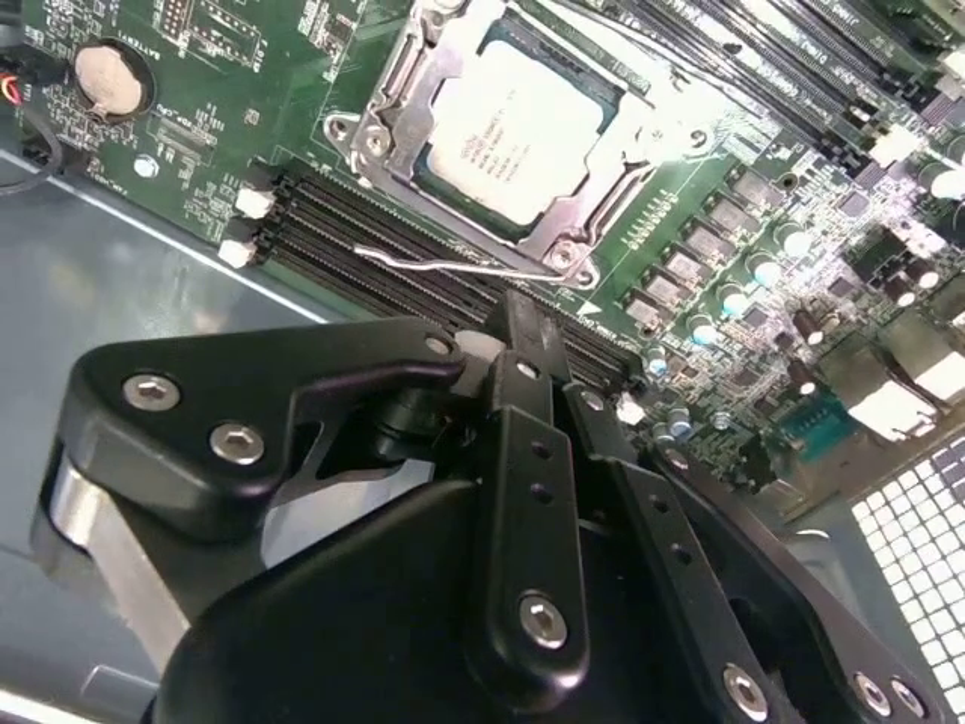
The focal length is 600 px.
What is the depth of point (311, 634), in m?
0.060
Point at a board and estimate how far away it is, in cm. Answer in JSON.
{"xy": [198, 115], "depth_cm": 19.1}
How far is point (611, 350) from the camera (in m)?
0.224
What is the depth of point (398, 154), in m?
0.185
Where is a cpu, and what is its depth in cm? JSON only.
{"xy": [504, 134], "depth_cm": 17.7}
